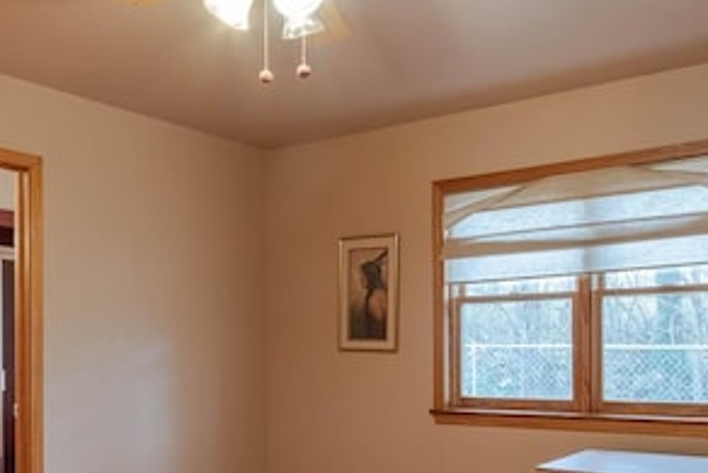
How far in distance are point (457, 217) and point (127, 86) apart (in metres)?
1.81

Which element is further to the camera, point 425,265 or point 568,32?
point 425,265

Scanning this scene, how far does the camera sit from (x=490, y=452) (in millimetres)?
4056

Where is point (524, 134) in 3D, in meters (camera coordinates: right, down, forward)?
(0.88, -0.52, 4.13)

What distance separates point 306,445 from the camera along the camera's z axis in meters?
4.80

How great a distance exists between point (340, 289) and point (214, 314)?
76cm

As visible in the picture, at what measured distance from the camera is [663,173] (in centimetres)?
370

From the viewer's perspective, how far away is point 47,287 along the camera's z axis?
152 inches

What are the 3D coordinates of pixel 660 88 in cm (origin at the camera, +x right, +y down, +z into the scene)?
(142, -68, 372)

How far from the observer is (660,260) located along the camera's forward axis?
366cm

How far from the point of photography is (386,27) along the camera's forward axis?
10.5 feet

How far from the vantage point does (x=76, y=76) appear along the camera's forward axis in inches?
150

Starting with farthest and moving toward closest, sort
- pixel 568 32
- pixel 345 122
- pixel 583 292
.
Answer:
pixel 345 122, pixel 583 292, pixel 568 32

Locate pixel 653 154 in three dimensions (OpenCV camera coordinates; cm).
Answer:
(139, -38, 371)

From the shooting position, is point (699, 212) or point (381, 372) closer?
point (699, 212)

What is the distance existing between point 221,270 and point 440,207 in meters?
1.38

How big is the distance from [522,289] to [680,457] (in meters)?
1.12

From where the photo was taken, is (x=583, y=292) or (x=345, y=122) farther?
(x=345, y=122)

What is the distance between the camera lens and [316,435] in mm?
4764

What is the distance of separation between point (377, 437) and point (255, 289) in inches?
48.7

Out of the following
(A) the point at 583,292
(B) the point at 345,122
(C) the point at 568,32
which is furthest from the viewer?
(B) the point at 345,122

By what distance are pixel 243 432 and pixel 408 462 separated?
1.10 m

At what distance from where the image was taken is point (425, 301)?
4396 millimetres
